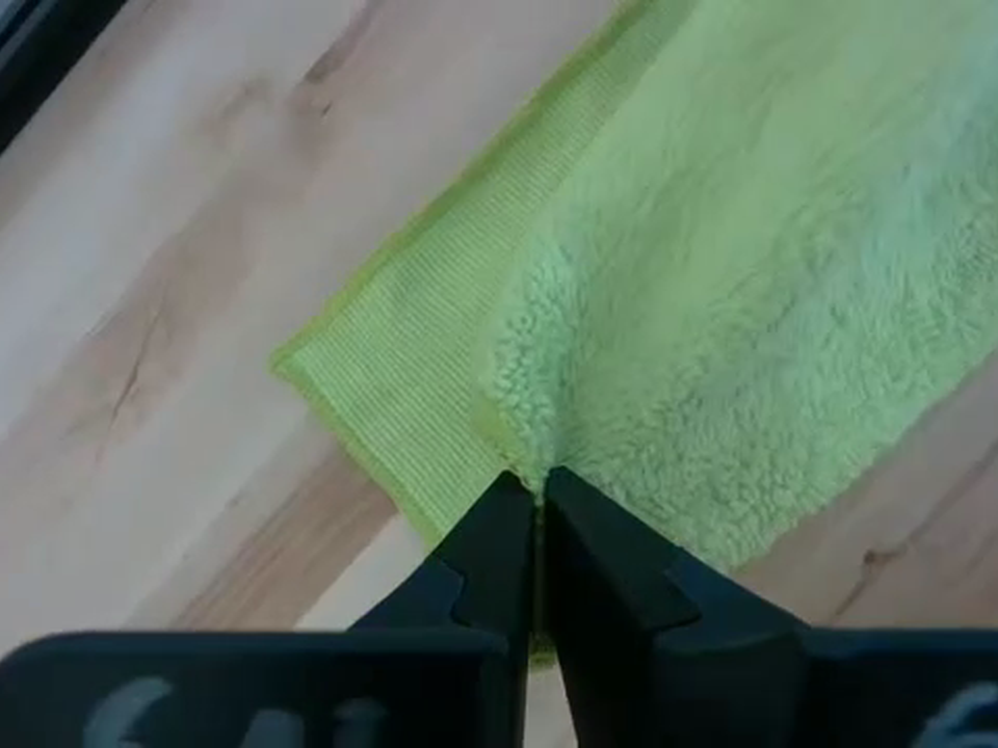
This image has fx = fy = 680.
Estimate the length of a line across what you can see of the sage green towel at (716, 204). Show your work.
True size ≈ 13.7 cm
Edges: (582, 50), (908, 424)
Apparent size = √((908 − 582)² + (424 − 50)²) = 496 px
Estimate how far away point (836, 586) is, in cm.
16.1
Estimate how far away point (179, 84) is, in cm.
25.1
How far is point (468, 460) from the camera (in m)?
0.19
